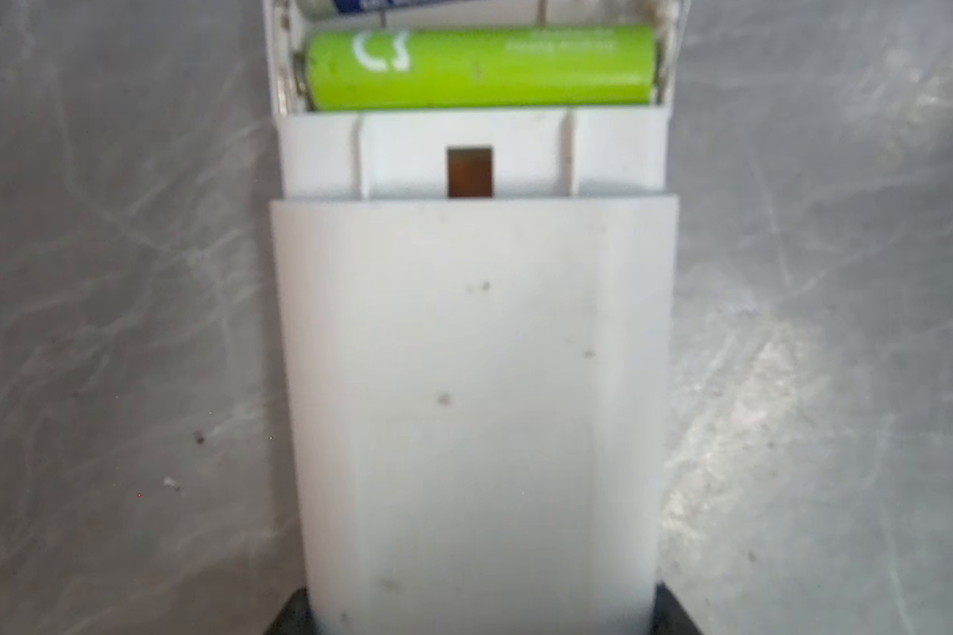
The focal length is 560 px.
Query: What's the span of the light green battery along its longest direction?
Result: Maybe 4.4 centimeters.
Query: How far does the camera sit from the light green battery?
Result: That's 6.9 centimeters.
